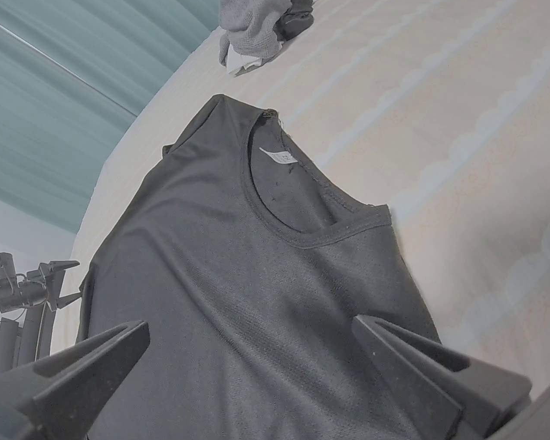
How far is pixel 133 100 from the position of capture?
124.2cm

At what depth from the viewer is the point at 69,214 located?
1.741 m

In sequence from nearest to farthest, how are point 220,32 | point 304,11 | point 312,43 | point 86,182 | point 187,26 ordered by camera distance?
point 312,43 → point 304,11 → point 220,32 → point 187,26 → point 86,182

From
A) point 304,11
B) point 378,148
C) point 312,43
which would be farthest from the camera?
point 304,11

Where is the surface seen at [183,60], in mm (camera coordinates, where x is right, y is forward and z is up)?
(-567, 1173, 1040)

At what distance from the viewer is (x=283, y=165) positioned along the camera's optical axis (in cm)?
20.4

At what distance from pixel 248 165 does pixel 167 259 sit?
0.484ft

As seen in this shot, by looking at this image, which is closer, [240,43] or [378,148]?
[378,148]

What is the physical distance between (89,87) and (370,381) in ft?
6.124

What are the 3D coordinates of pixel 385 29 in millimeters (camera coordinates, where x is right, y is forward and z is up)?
(135, 195, 214)

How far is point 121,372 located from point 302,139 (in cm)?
21.3

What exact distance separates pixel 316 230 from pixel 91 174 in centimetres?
214.9

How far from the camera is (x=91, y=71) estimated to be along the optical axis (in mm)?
980

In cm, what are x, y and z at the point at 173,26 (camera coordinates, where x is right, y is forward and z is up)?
(-58.0, 99.3, 117.9)

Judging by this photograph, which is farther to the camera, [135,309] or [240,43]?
[240,43]

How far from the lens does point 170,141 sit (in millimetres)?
443

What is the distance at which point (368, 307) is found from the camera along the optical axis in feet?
0.389

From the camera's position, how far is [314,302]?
0.137m

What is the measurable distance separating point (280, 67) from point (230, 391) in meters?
0.380

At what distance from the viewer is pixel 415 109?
0.487 feet

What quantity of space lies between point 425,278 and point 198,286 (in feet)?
0.595

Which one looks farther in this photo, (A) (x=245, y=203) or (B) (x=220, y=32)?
(B) (x=220, y=32)

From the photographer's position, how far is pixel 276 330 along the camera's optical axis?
0.468ft
